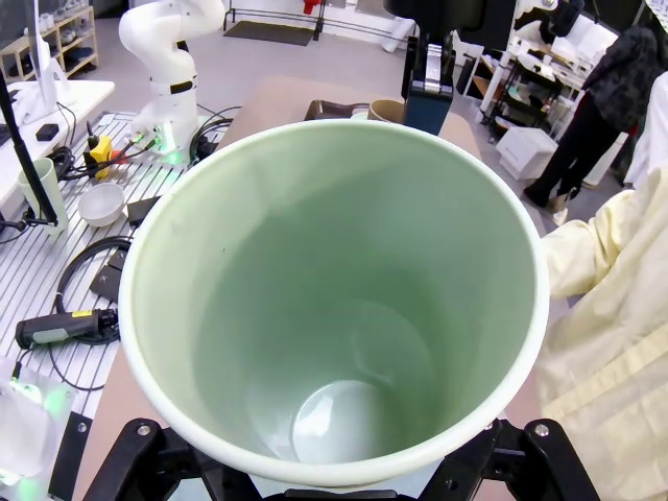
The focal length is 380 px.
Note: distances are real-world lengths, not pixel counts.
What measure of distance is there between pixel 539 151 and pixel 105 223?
2576mm

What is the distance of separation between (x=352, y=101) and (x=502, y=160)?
6.838 ft

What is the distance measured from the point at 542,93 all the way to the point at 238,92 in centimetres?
240.6

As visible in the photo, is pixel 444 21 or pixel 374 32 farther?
pixel 374 32

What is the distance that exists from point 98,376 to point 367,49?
3987mm

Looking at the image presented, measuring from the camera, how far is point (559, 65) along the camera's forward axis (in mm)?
2515

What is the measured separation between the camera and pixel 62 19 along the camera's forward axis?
196.7 cm

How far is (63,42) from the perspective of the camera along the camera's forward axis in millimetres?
2097

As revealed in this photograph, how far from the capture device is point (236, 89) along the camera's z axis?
102.39 inches

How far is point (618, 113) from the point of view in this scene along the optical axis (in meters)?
1.631

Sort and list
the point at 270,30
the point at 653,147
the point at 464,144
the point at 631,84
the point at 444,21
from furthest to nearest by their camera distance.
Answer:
1. the point at 270,30
2. the point at 631,84
3. the point at 653,147
4. the point at 464,144
5. the point at 444,21

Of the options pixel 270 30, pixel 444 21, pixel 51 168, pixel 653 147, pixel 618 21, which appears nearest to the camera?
pixel 444 21

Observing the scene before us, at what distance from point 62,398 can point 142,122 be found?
0.681m

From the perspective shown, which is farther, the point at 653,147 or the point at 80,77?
the point at 80,77

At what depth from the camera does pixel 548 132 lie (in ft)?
9.283

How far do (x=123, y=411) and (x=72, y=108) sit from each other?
97.5 cm

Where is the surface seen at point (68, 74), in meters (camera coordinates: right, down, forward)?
(-2.230, -1.555, 2.311)

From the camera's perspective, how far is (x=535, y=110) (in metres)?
2.508

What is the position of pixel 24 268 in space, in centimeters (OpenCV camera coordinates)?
(-66.5, 1.7, 61.2)

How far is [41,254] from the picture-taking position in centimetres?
64.4

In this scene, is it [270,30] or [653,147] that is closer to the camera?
[653,147]

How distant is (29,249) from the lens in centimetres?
64.2

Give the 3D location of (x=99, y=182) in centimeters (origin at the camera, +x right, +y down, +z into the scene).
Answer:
(-58.6, -19.5, 79.9)
